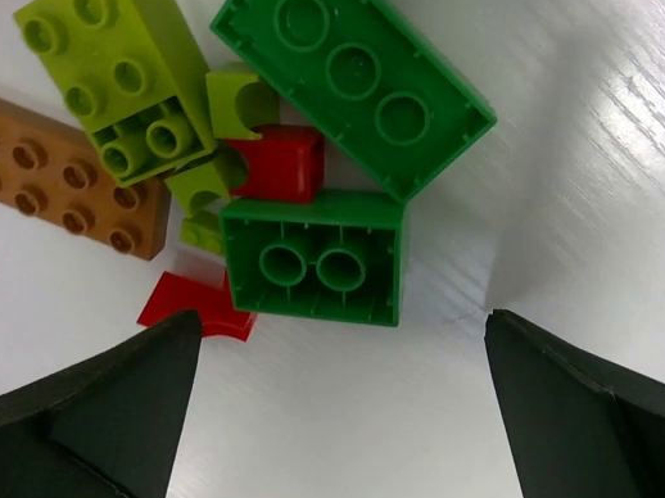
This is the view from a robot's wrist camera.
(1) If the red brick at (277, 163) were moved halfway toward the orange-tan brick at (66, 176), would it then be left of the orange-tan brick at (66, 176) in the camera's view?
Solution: no
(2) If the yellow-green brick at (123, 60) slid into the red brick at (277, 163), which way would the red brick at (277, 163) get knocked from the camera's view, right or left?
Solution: right
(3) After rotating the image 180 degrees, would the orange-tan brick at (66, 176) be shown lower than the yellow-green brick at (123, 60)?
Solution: no
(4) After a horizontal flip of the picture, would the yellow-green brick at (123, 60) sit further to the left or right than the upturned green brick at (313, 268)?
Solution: right
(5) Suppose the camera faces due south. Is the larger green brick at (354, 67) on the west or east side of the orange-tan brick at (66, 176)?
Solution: west
